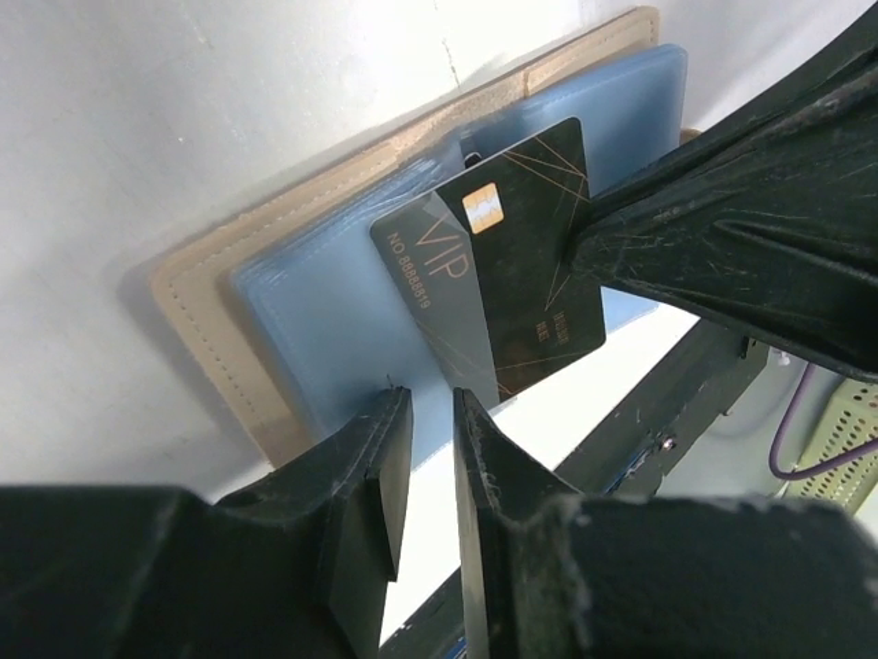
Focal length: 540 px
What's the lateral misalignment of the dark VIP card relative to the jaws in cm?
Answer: right 1.1 cm
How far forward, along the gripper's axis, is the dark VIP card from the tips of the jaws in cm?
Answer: 2.1 cm
